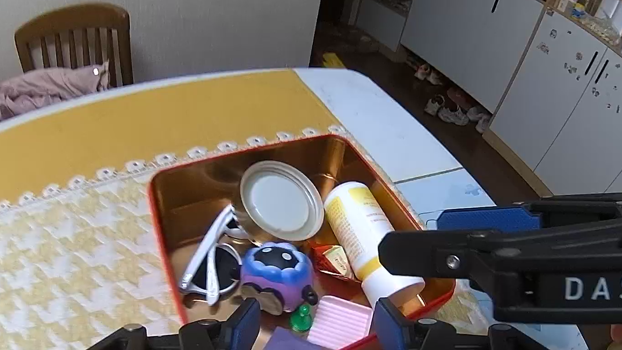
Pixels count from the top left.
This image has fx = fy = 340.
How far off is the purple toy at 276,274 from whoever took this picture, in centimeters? 21.7 cm
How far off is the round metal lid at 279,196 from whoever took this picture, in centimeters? 28.1 cm
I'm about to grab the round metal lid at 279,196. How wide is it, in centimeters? 7.6 cm
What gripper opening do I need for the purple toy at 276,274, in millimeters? 49 mm
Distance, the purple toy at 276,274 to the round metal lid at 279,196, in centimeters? 8.4 cm
